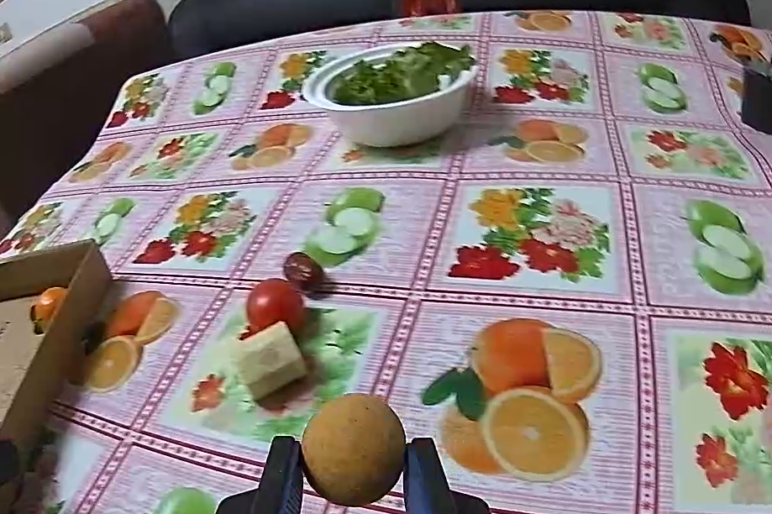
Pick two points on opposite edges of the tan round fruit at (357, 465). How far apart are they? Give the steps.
Physical span: about 2.6 cm
Endpoints: (344, 394), (365, 505)
Span in the image = sqrt((365 - 344)^2 + (505 - 394)^2) = 113 px
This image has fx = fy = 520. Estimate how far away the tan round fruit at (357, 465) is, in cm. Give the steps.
Depth = focal length * physical span / span in the image = 520 * 2.6 / 113 = 12.0 cm
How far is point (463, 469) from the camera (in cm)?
20.1
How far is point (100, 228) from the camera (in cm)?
43.7
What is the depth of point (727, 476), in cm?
16.2
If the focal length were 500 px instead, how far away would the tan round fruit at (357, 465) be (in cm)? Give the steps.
Depth = focal length * physical span / span in the image = 500 * 2.6 / 113 = 11.5 cm
